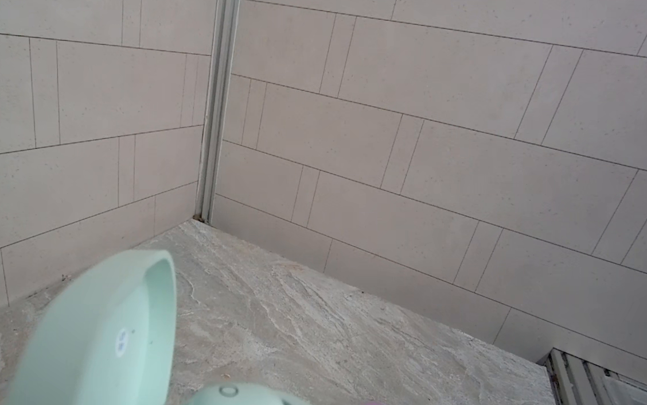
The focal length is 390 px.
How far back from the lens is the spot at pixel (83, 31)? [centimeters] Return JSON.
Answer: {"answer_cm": 49.1}
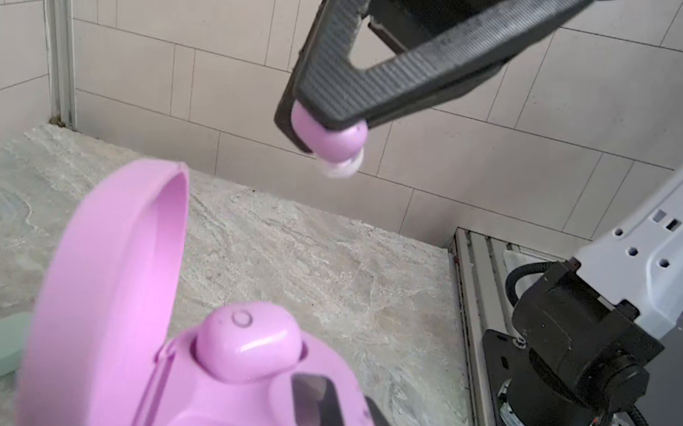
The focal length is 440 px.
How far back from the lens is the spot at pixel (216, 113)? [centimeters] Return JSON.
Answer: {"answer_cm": 71.8}
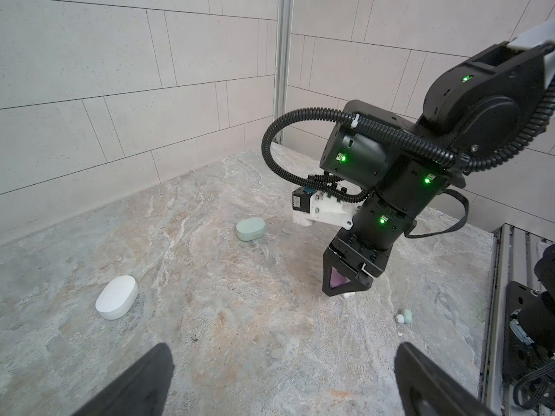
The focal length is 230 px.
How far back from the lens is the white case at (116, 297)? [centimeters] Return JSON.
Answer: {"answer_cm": 32.5}
